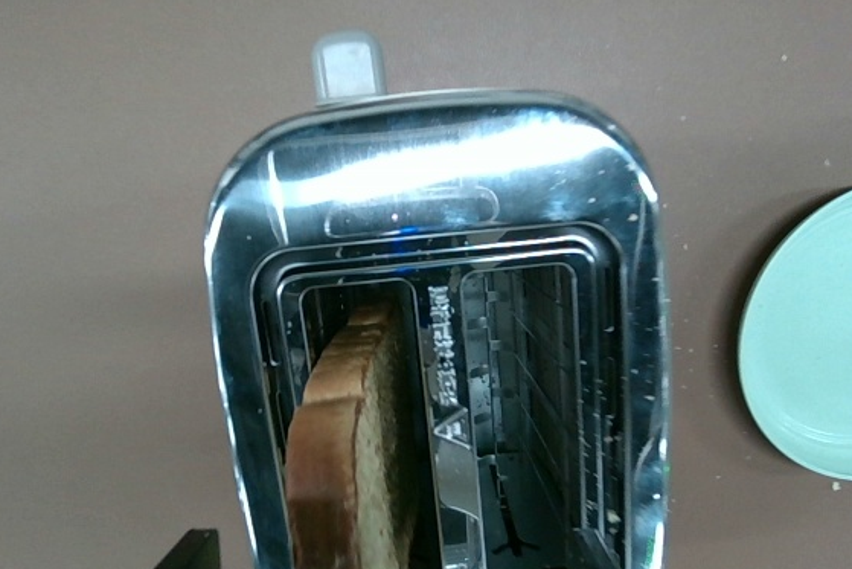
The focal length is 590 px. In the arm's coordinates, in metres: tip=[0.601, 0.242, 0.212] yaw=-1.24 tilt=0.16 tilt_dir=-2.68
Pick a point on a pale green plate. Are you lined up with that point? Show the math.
Pale green plate: pixel (829, 318)
Going straight down, the gripper lands at: (401, 450)
Offset right in the image ≈ 0.273 m
Offset up in the image ≈ 0.001 m
Image right, in the arm's axes = (cos(yaw), sin(yaw)) = (cos(-1.24), sin(-1.24)) = (0.325, -0.946)
Image up, in the arm's axes = (-sin(yaw), cos(yaw)) = (0.946, 0.325)
Move = offset right × image right + offset up × image up = 0.273 × (0.325, -0.946) + 0.001 × (0.946, 0.325) = (0.090, -0.258) m
Goal = tip + move = (0.601, 0.242) + (0.090, -0.258) = (0.691, -0.016) m
Distance to move = √(0.090² + (-0.258)²) = 0.273 m
Lined up (within 0.02 m)? 0.273 ≥ 0.02, so no
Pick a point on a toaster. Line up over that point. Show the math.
Toaster: pixel (497, 211)
Going straight down, the gripper lands at: (401, 450)
Offset right in the image ≈ 0.032 m
Offset up in the image ≈ 0.087 m
Image right, in the arm's axes = (cos(yaw), sin(yaw)) = (cos(-1.24), sin(-1.24)) = (0.325, -0.946)
Image up, in the arm's axes = (-sin(yaw), cos(yaw)) = (0.946, 0.325)
Move = offset right × image right + offset up × image up = 0.032 × (0.325, -0.946) + 0.087 × (0.946, 0.325) = (0.093, -0.002) m
Goal = tip + move = (0.601, 0.242) + (0.093, -0.002) = (0.694, 0.240) m
Distance to move = √(0.093² + (-0.002)²) = 0.093 m
Lined up before the move (within 0.02 m)? 0.093 ≥ 0.02, so no
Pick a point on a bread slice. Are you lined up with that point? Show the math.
Bread slice: pixel (352, 498)
Going straight down, the gripper lands at: (401, 450)
Offset right in the image ≈ -0.012 m
Offset up in the image ≈ 0.016 m (as if seen from straight overhead; perspective puts the point's pixel below the landing spot)
Image right, in the arm's axes = (cos(yaw), sin(yaw)) = (cos(-1.24), sin(-1.24)) = (0.325, -0.946)
Image up, in the arm's axes = (-sin(yaw), cos(yaw)) = (0.946, 0.325)
Move = offset right × image right + offset up × image up = -0.012 × (0.325, -0.946) + 0.016 × (0.946, 0.325) = (0.011, 0.017) m
Goal = tip + move = (0.601, 0.242) + (0.011, 0.017) = (0.612, 0.259) m
Distance to move = √(0.011² + 0.017²) = 0.02025 m
Lined up (within 0.02 m)? 0.02025 ≥ 0.02, so no
